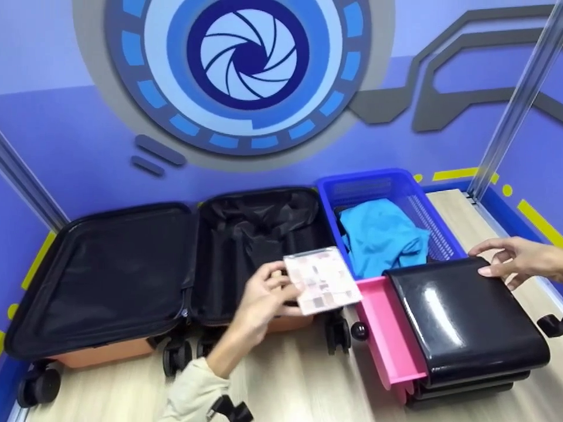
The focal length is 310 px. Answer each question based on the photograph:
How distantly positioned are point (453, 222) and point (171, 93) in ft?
2.629

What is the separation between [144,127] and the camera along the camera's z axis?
712mm

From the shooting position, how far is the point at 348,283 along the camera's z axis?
0.519m

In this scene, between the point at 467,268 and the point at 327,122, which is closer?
the point at 467,268

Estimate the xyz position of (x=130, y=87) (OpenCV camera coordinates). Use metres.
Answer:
(-0.308, -0.252, 0.643)

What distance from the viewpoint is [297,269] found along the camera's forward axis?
531 mm

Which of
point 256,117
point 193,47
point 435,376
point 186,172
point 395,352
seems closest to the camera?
point 435,376

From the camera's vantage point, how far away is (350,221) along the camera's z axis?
75.0 cm

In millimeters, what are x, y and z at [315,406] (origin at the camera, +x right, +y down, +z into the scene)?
(62, 358, 571)

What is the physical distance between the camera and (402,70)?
68.3cm

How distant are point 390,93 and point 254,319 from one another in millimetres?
596

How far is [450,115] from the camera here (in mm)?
784

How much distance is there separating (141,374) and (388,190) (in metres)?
0.748

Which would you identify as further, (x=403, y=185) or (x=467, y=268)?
(x=403, y=185)

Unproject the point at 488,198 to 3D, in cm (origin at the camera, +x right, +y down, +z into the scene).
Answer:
(65.6, -4.1, 95.9)

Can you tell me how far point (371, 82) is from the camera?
698 millimetres

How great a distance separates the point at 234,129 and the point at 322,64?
9.63 inches

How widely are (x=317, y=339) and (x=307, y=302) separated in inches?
8.41

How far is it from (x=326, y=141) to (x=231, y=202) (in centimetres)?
30.4

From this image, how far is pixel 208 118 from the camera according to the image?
712 millimetres

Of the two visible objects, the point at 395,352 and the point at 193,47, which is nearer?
the point at 395,352

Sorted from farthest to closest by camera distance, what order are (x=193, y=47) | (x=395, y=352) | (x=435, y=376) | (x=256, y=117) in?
1. (x=256, y=117)
2. (x=193, y=47)
3. (x=395, y=352)
4. (x=435, y=376)

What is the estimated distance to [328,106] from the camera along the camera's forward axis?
2.383 feet
